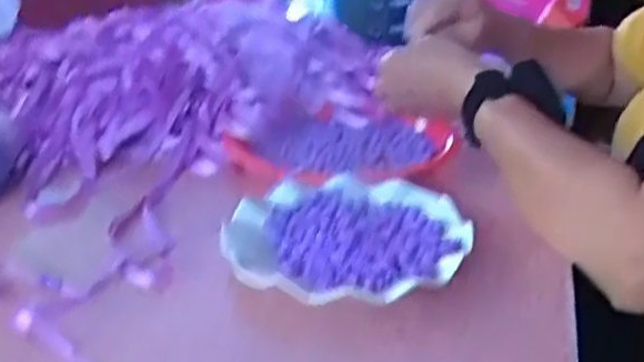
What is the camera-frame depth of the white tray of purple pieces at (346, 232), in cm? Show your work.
Edges: (219, 239), (473, 239)
True size across the line of sight: about 19.3 cm
Size in pixels = 473 - 219 = 254 px
Focal length: about 760 px
Depth = focal length * true size / size in pixels = 760 * 19.3 / 254 = 57.7 cm
